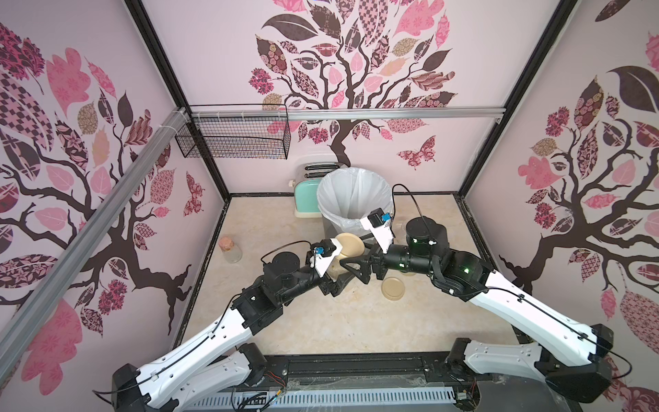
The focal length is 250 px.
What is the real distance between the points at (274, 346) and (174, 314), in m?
0.382
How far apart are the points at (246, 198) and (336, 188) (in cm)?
54.1
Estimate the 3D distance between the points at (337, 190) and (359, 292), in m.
0.392
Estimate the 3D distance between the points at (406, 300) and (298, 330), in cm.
39.5
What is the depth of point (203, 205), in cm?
106.4
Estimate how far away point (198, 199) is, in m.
1.036
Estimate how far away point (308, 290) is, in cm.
57.8
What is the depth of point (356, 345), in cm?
80.6
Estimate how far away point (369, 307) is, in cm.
88.4
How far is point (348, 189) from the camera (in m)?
0.964
